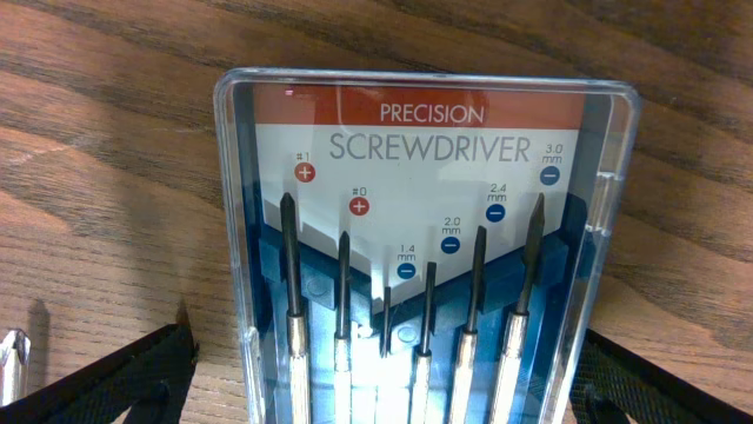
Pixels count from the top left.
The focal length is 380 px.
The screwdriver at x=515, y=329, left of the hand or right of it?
right
